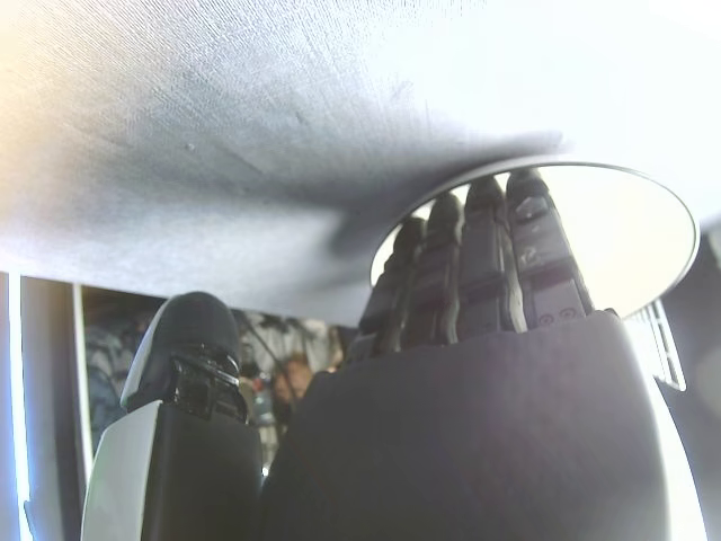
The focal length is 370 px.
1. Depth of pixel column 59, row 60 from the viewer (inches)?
~3.1in
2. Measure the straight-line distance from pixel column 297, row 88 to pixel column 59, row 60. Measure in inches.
~2.1in
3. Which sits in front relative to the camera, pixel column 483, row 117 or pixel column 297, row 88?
pixel column 297, row 88
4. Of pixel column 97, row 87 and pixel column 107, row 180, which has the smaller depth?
pixel column 97, row 87
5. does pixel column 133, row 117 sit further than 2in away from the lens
yes
